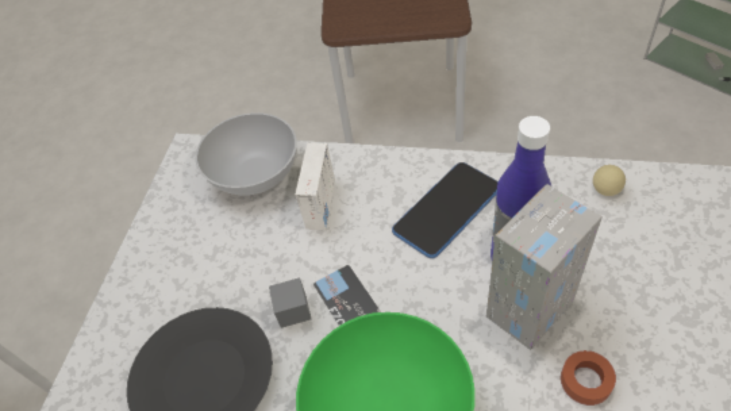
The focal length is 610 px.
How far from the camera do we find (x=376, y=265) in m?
0.799

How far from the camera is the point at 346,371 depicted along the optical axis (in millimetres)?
700

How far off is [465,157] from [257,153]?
31.5cm

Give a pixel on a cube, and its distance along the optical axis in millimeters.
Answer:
(289, 303), 732 millimeters

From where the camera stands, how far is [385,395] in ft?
2.246

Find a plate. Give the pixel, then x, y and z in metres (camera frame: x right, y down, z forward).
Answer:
(199,376), at (-0.196, 0.203, 0.725)

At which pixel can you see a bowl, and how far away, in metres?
(385,399), 0.682 metres

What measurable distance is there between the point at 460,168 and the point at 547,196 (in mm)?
263

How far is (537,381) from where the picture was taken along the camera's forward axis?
0.679 m

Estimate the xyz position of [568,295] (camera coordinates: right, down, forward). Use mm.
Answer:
(233, 103, 689)

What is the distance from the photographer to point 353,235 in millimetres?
833

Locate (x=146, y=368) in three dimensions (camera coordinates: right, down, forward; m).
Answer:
(-0.259, 0.193, 0.728)

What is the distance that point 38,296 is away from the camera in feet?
6.208

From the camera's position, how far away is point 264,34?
2.601 meters

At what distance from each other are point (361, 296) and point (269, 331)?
122mm

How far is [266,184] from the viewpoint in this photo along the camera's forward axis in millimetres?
847

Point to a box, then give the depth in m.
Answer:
(315, 187), 0.792 m
